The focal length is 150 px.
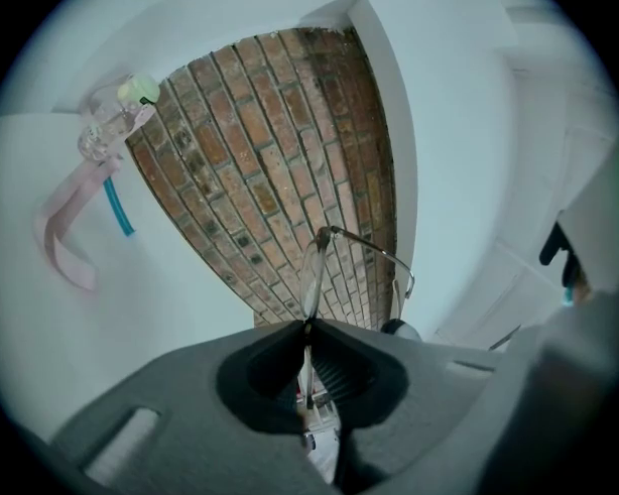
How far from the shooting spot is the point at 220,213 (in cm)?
37.7

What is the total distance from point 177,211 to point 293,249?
1.212 feet

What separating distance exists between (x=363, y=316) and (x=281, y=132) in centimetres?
113.7

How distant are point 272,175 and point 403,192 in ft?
1.347

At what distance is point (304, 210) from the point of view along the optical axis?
45.6 cm

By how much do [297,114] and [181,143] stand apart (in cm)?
29.8

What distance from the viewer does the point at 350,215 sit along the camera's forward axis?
52.0 centimetres

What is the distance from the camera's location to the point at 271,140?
0.332 m

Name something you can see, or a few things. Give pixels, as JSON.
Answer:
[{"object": "glasses", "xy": [316, 266]}]

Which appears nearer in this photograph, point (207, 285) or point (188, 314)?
point (188, 314)

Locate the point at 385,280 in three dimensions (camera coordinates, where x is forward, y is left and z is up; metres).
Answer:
(0.850, -0.459, -0.201)

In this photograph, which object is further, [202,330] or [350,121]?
[350,121]

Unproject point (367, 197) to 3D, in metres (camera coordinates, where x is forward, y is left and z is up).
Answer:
(0.503, -0.204, 0.178)

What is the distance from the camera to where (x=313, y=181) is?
1.380ft

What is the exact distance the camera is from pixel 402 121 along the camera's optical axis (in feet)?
0.934

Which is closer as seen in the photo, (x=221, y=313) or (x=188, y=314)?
(x=188, y=314)

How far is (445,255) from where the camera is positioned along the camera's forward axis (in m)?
0.599

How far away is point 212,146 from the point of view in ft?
0.958
